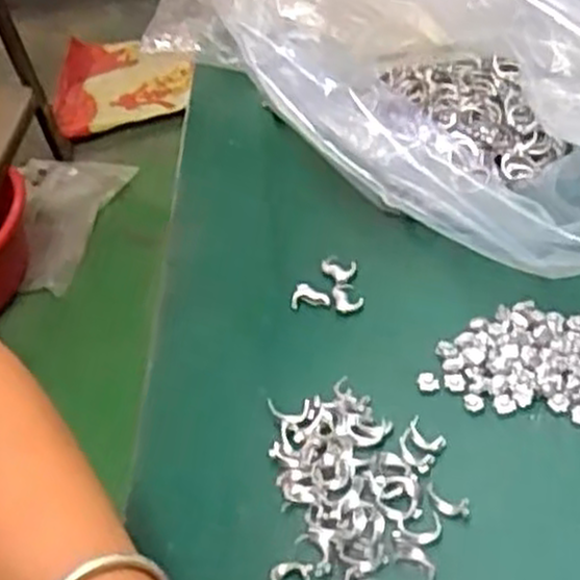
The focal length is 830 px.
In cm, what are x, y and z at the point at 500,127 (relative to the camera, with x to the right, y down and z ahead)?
(12.7, -9.8, 48.4)

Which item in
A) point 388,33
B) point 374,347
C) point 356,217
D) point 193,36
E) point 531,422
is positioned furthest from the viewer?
point 193,36

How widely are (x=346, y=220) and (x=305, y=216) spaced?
0.083ft

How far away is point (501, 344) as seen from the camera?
406 mm

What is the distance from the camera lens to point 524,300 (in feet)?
1.390

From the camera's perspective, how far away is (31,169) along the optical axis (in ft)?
5.814

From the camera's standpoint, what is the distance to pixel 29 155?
1.792 meters

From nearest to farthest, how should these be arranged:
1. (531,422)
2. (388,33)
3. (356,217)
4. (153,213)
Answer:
(531,422), (356,217), (388,33), (153,213)

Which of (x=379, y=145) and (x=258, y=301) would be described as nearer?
(x=379, y=145)

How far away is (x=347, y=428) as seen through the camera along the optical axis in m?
0.392

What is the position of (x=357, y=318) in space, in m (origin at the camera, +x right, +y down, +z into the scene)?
(0.036, 0.014, 0.441)

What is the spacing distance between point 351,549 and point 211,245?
20.1cm

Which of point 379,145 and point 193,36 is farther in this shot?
point 193,36

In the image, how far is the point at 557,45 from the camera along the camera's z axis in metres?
0.416

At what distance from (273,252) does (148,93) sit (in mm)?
1509

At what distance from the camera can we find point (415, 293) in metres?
0.441

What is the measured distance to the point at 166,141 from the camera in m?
1.726

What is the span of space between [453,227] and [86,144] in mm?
1548

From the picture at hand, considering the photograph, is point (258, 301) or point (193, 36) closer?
point (258, 301)

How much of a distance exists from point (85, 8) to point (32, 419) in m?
2.250

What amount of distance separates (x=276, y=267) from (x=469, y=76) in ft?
0.606

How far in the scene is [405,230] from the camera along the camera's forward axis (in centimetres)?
47.8

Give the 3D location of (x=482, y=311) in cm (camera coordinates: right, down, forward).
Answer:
(9.9, 1.1, 42.2)
